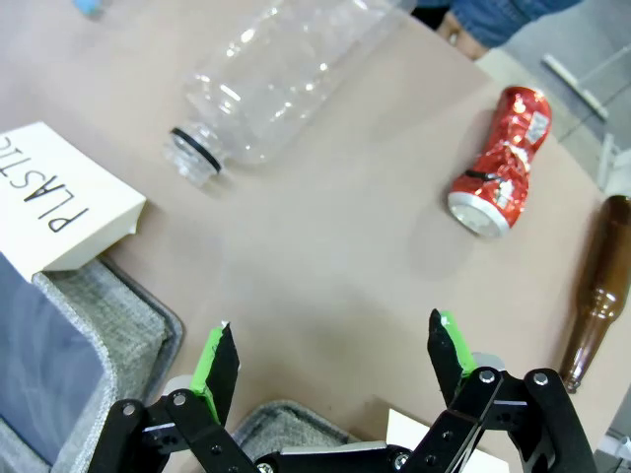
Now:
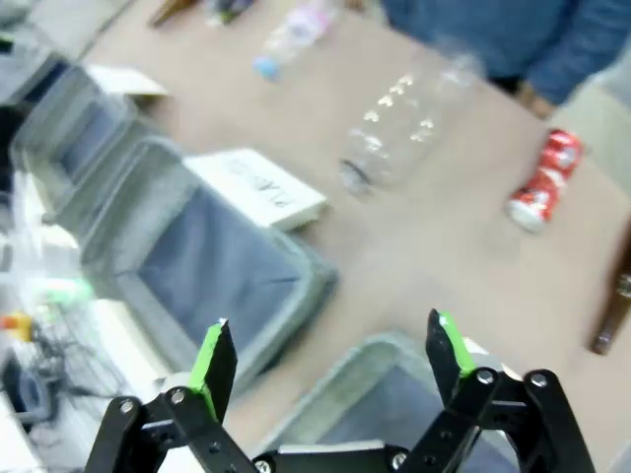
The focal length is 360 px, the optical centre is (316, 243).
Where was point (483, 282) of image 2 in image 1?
[411, 318]
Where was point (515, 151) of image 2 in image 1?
[452, 112]
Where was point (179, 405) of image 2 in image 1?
on the gripper
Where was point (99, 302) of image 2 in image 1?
out of view
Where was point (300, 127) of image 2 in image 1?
[117, 79]
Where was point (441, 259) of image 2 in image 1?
[344, 288]
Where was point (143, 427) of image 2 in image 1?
on the gripper
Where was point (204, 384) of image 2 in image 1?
on the gripper
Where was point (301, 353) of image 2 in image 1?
hidden
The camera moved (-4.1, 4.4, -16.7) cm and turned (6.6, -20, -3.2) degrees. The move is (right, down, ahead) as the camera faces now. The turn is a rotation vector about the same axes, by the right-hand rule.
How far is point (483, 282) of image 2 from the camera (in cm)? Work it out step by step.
Match in image 1: (411, 318)
Lens distortion: too large to triangulate
Estimated depth ~ 37.5 cm
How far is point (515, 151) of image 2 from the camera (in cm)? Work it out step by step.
Match in image 1: (452, 112)
Lens distortion: too large to triangulate
Estimated depth ~ 39.8 cm
